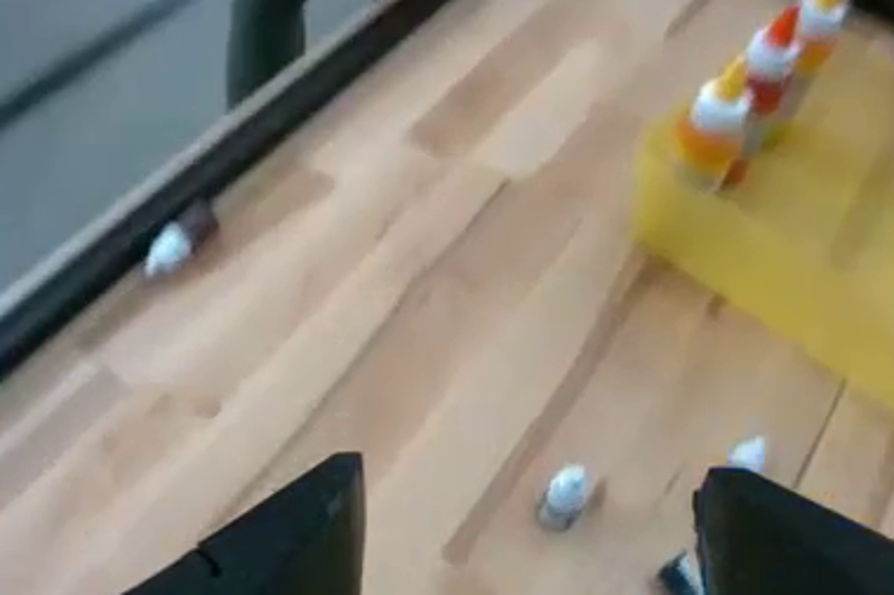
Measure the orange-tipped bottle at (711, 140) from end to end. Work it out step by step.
Actual span ≈ 5.7 cm
Opposite edges: (706, 186), (718, 79)
Span in the image = √((718 − 706)² + (186 − 79)²) = 108 px
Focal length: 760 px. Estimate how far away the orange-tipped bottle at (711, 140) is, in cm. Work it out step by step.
Distance from the camera = focal length × actual span ÷ span in the image = 760 × 5.7 ÷ 108 = 40.1 cm
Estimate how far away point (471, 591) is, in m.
0.350
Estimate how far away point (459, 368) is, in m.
0.408
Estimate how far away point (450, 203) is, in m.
0.464
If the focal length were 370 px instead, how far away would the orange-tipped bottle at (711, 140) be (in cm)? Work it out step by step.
Distance from the camera = focal length × actual span ÷ span in the image = 370 × 5.7 ÷ 108 = 19.5 cm
